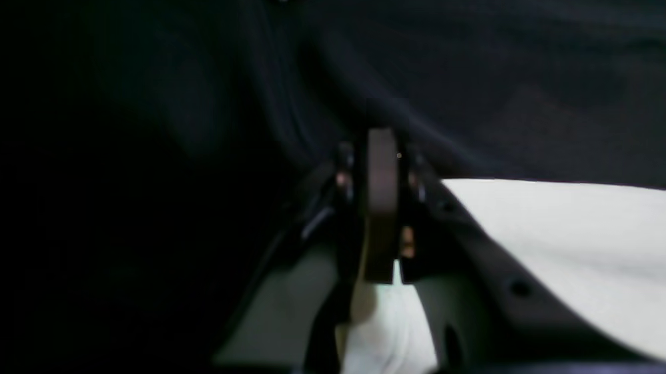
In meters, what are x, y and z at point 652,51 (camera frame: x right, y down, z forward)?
(0.236, -0.101, 0.238)

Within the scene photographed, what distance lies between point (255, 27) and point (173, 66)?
63mm

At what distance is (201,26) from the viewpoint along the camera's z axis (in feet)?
0.85

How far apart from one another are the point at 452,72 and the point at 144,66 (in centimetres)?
21.7

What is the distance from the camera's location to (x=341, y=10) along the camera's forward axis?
26.4 centimetres

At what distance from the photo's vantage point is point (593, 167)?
0.23 meters

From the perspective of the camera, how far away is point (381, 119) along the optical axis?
252mm

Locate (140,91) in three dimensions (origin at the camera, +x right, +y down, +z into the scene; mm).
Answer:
(-130, -66, 260)

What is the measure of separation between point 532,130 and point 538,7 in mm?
99

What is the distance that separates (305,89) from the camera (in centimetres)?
25.4

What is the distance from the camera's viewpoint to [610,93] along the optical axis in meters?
0.24

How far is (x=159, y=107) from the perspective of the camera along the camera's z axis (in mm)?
258

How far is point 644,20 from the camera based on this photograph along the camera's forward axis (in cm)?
24.3

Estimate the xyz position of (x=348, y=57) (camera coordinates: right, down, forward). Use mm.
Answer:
(12, -94, 258)

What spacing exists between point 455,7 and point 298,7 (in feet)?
0.38

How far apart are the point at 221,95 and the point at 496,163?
0.641 ft

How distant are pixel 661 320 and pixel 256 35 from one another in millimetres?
323

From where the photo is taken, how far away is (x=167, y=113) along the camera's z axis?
257 millimetres
